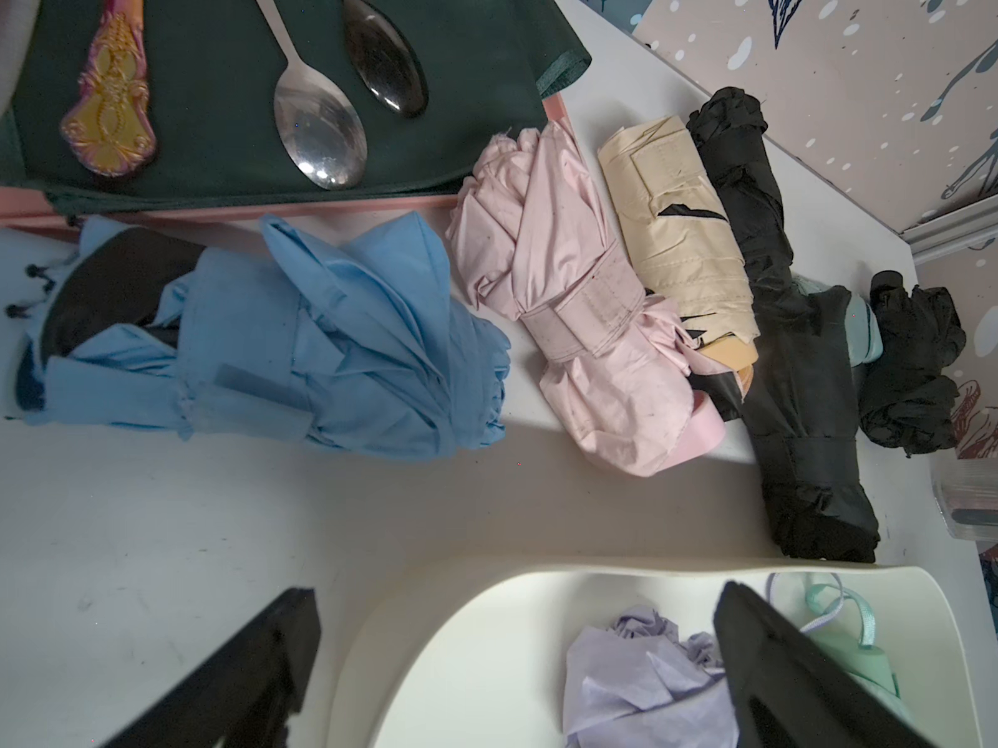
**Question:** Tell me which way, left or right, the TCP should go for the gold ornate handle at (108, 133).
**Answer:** Left.

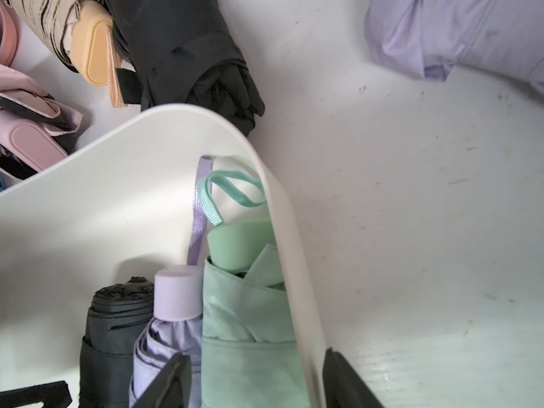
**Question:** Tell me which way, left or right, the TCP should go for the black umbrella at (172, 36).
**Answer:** Left.

